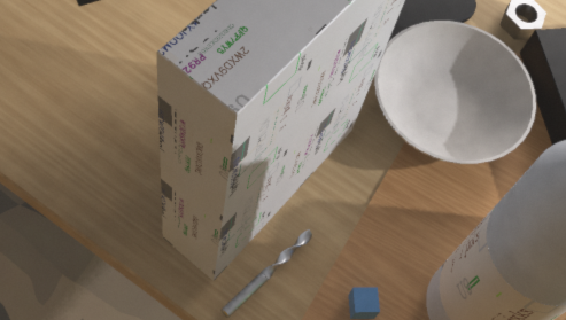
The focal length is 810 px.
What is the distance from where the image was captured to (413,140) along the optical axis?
75.2 centimetres

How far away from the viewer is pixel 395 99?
77.7cm

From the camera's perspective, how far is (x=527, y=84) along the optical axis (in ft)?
2.526

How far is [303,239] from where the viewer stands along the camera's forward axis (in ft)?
2.321

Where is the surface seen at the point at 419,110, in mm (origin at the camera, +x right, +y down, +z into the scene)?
(132, -48, 780)

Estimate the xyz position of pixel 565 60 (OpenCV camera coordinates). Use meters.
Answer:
(0.275, -0.097, 0.780)

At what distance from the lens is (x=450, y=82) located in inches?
31.47

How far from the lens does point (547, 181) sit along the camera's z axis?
485mm

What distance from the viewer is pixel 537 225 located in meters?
0.487

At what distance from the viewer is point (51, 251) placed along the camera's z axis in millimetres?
1522

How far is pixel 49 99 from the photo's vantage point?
0.746 meters
